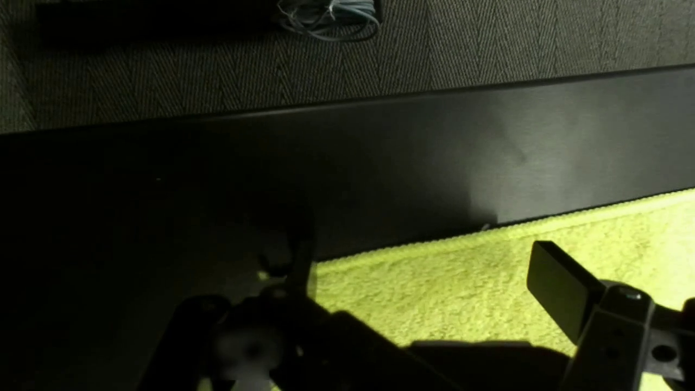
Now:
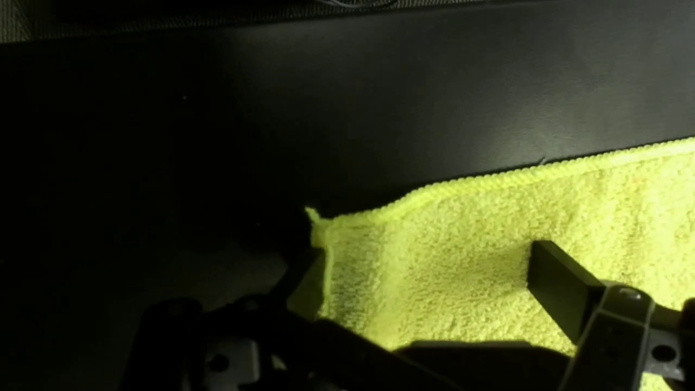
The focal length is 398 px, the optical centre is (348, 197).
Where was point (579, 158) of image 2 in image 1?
[515, 225]
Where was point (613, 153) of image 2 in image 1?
[546, 220]
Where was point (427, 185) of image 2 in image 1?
[378, 249]
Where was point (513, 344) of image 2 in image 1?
on the gripper
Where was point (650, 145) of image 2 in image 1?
[579, 212]
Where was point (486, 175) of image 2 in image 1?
[432, 240]
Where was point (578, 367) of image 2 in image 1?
on the gripper
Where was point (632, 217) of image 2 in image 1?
hidden
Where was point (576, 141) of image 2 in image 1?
[512, 210]
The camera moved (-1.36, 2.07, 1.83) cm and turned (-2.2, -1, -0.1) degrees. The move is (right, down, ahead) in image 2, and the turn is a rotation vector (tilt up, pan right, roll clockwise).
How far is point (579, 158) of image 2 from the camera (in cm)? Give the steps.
Same point in image 1: (515, 225)
Lens distortion: small
Without the rotation = (515, 225) rotated by (2.2, 1, 0.1) degrees = (523, 210)
Shift in x = 523 − 579 = -56 px
Pixels from centre = 523 − 348 = 175 px
Depth = (focal length × move right − pixels from centre × move ahead) ÷ shift = (398 × (-1.36) − 175 × 1.83) ÷ (-56) = (-541.28 − 320.25) ÷ (-56) = -861.53 ÷ (-56) = 15.4 cm
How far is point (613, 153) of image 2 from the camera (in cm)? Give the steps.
Same point in image 1: (546, 220)
Lens distortion: small
Without the rotation = (546, 220) rotated by (2.2, 1, 0.1) degrees = (554, 205)
Shift in x = 554 − 613 = -59 px
Pixels from centre = 554 − 348 = 206 px
Depth = (focal length × move right − pixels from centre × move ahead) ÷ shift = (398 × (-1.36) − 206 × 1.83) ÷ (-59) = (-541.28 − 376.98) ÷ (-59) = -918.26 ÷ (-59) = 15.6 cm
